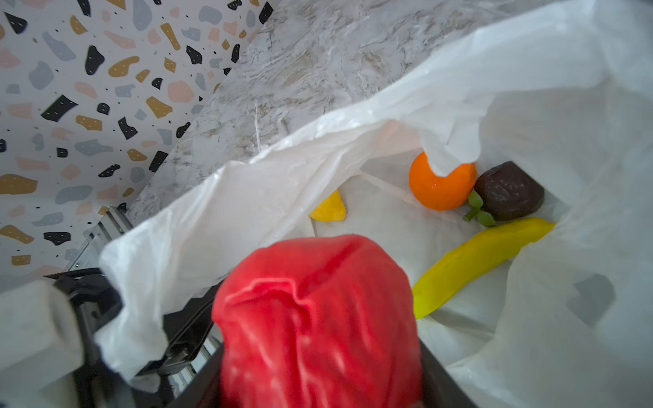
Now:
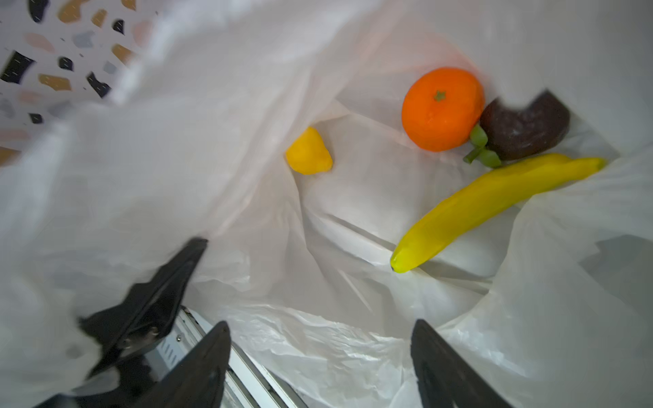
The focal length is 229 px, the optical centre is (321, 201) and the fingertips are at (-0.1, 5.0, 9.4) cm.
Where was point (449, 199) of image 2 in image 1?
[453, 252]
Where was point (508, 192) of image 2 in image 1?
[502, 249]
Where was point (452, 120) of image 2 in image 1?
[452, 186]
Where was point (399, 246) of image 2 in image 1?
[413, 293]
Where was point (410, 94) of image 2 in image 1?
[416, 163]
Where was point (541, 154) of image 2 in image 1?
[526, 217]
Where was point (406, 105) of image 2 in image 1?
[413, 172]
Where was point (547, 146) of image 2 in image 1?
[530, 210]
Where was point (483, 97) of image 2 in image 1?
[476, 170]
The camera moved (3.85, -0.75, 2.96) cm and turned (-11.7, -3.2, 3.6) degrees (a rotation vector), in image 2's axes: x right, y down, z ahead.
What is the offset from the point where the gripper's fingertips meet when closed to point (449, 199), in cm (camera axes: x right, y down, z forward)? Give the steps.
In image 1: (453, 252)
Lens distortion: small
Without the rotation = (453, 252) rotated by (11.7, 3.2, -3.6) degrees = (469, 197)
Disparity in x = 469 - 449 = 20 px
Pixels from centre = 469 - 321 = 148 px
Depth = (focal length × move right - pixels from centre × move ahead) / disparity = (229 × 3.85 - 148 × 2.96) / 20 = (881.65 - 438.08) / 20 = 443.57 / 20 = 22.2 cm
Right of the camera = (x - centre x) × depth / focal length = (449 - 321) × 22.2 / 229 = 12.4 cm
Down from the camera = (y - centre y) × depth / focal length = (199 - 201) × 22.2 / 229 = -0.2 cm
From the fingertips = (right, down, depth) - fingertips = (12.4, -0.2, 22.2) - (-0.1, 5.0, 9.4) = (12.5, -5.2, 12.8) cm
Is that point where the fingertips would close? no
